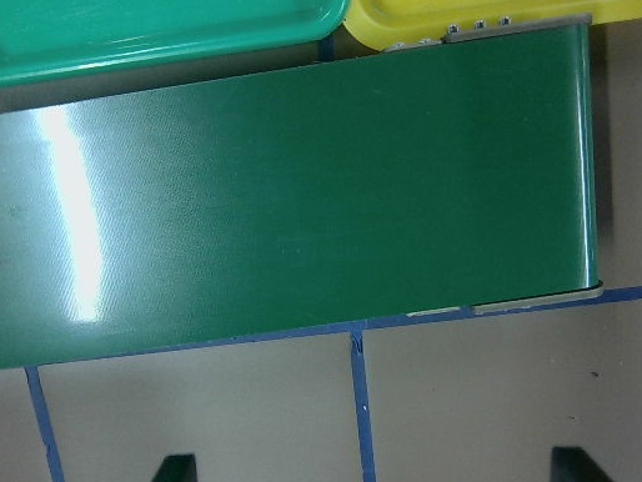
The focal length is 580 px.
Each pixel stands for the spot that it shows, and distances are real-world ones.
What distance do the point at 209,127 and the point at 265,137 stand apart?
32 millimetres

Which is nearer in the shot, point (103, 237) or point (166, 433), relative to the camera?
point (103, 237)

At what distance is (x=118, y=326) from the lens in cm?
35.1

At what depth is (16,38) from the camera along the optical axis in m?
0.379

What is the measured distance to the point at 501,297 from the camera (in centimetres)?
34.2

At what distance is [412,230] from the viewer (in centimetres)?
33.6

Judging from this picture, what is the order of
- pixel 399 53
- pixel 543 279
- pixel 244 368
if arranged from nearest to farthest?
1. pixel 399 53
2. pixel 543 279
3. pixel 244 368

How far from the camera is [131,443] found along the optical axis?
1.477 feet

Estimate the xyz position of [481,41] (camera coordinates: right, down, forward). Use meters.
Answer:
(0.086, -0.107, 0.314)

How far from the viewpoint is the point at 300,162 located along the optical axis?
33.0 centimetres

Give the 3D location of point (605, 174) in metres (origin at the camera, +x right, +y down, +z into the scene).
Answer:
(0.195, -0.046, 0.397)

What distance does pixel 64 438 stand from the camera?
450 mm

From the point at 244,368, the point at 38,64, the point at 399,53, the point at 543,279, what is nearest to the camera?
the point at 399,53

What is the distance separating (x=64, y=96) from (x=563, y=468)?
1.227ft

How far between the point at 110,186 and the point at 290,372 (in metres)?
0.191

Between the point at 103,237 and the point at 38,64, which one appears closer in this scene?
the point at 103,237

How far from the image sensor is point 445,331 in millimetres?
425

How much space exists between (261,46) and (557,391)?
32.6 centimetres

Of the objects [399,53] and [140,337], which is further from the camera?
[140,337]

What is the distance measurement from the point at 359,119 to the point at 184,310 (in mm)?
152

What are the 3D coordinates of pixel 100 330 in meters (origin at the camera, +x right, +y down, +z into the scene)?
(-0.133, 0.054, 0.351)

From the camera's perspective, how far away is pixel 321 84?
1.052 ft

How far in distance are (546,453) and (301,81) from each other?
341 mm
